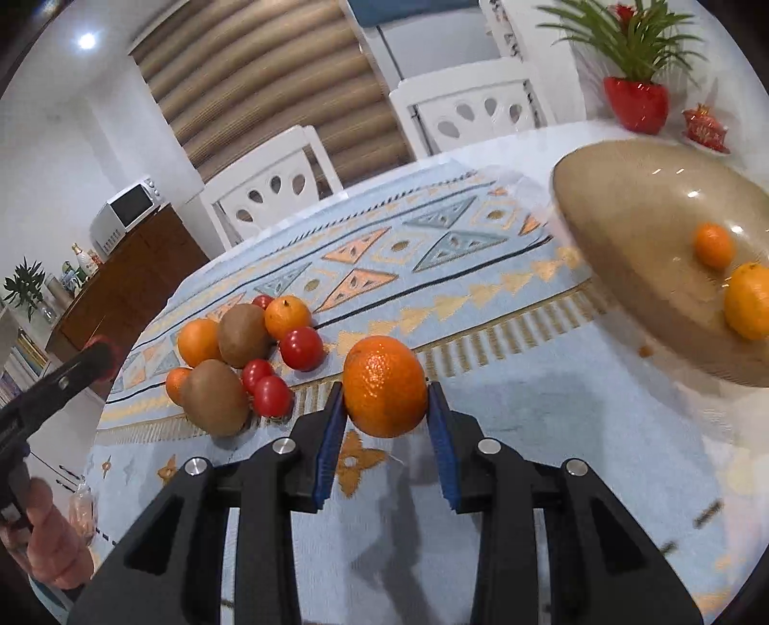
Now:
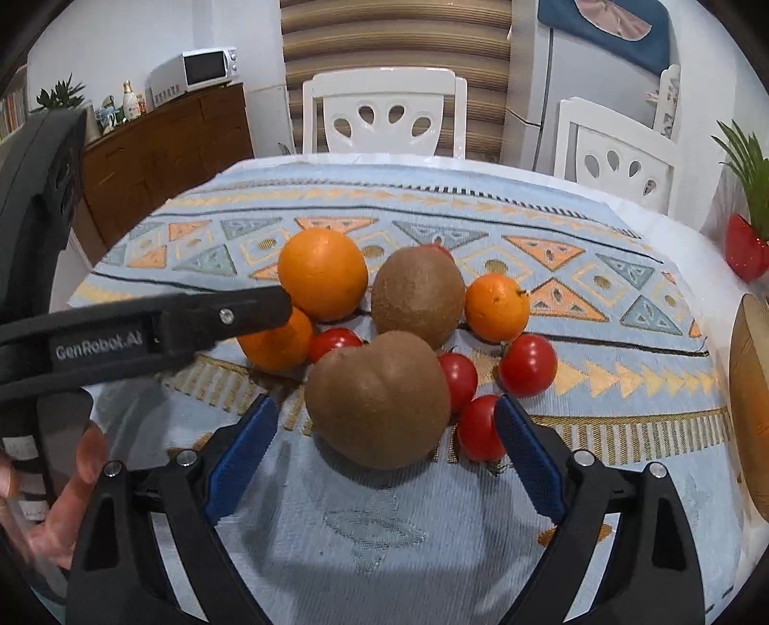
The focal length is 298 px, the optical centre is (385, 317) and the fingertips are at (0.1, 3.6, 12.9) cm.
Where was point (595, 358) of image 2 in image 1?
[379, 315]
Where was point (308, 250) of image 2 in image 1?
[187, 336]
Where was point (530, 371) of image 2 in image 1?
[296, 352]
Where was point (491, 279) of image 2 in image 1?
[273, 304]
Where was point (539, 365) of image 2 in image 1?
[300, 345]
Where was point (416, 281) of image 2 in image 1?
[227, 330]
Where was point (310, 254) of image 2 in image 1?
[188, 337]
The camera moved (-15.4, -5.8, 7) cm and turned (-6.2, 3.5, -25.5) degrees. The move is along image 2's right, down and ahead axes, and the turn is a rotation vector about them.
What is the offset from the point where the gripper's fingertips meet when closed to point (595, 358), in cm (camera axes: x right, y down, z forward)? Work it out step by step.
In image 1: (379, 315)
Lens distortion: too large to triangulate
Estimated depth ~ 16.1 cm
Right of the camera ~ 14.0 cm
Down from the camera ~ 2.7 cm
Offset = (right, down, depth) - fingertips = (14.0, 2.7, 16.1) - (0.1, 3.6, 12.9) = (13.9, -0.9, 3.2) cm
Is that point where the fingertips would close? no
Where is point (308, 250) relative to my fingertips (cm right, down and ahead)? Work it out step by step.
In image 1: (187, 336)
Lens distortion: too large to triangulate
Estimated depth ~ 16.0 cm
Right of the camera ~ -4.3 cm
Down from the camera ~ -3.7 cm
Offset = (right, down, depth) - fingertips = (-4.3, -3.7, 16.0) - (0.1, 3.6, 12.9) = (-4.4, -7.3, 3.1) cm
Is that point where the fingertips would close? no
